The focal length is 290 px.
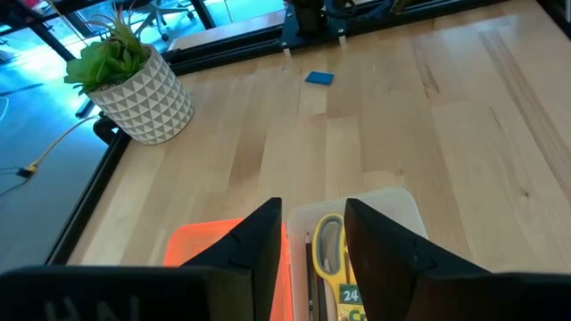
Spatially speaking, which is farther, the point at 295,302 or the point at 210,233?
the point at 210,233

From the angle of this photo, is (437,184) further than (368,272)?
Yes

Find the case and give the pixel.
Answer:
[397,203]

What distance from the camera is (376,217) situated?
8.8cm

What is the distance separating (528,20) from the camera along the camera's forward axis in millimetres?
433

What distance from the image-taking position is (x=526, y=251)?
0.859 feet

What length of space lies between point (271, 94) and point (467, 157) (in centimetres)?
31.9

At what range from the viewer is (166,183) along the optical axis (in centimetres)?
46.0

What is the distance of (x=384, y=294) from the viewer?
0.239 ft

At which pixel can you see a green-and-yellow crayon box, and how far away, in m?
[350, 302], 0.241 m

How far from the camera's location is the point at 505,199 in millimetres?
294

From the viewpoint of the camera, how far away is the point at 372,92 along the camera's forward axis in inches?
17.31

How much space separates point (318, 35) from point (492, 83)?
0.961ft

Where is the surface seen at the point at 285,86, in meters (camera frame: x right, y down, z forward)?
(-0.005, -0.138, 0.514)

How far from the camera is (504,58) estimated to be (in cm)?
40.2

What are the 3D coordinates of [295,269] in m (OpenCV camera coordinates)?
(0.008, 0.108, 0.294)

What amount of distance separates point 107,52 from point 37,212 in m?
2.22

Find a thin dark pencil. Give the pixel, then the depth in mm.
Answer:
(310,267), 300 mm

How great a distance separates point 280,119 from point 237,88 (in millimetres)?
142

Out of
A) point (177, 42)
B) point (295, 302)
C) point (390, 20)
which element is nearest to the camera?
point (295, 302)
